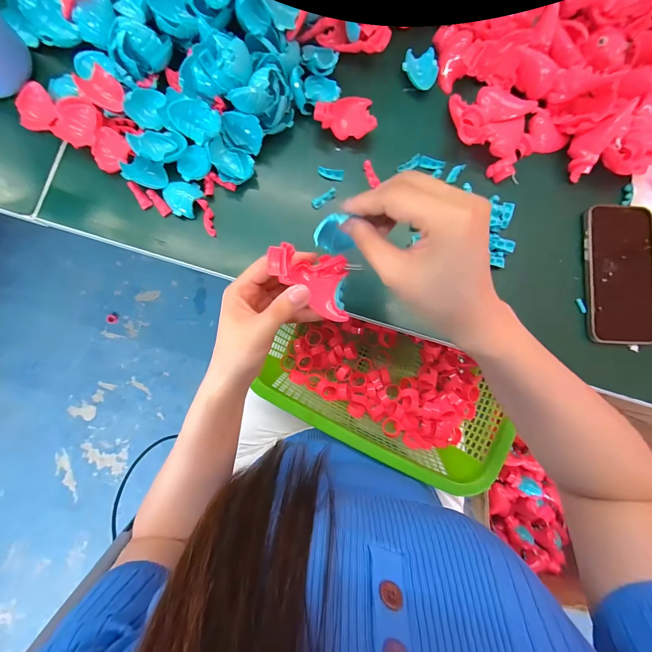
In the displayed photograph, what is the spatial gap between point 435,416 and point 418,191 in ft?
1.129

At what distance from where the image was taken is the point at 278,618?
145 mm

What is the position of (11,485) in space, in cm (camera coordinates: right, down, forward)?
(-108.4, 54.8, 104.0)

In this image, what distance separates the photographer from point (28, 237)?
1112mm

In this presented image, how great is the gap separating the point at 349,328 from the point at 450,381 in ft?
0.553

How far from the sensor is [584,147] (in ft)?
1.133

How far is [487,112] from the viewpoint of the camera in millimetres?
337

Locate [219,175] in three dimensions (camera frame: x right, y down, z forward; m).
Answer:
(-0.116, -0.164, 0.329)

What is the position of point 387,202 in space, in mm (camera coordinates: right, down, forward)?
(36, -73, 179)

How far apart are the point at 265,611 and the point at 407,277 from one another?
19.3cm

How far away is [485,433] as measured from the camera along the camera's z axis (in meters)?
0.403

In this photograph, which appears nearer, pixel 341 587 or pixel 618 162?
pixel 341 587

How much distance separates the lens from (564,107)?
35.5cm

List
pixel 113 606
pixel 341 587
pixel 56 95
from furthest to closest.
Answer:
pixel 56 95 > pixel 113 606 > pixel 341 587

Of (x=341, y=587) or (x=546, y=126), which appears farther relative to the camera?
(x=546, y=126)

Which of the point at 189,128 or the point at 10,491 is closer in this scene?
the point at 189,128

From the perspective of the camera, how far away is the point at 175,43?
31.9 cm

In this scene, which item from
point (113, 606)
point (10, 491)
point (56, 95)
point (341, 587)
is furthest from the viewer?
point (10, 491)

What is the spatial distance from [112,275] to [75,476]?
2.235 ft

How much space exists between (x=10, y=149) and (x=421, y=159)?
51.5 cm

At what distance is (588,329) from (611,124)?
219 mm

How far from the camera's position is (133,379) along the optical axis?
1.028m

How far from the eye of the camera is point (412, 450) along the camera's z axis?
1.372 ft
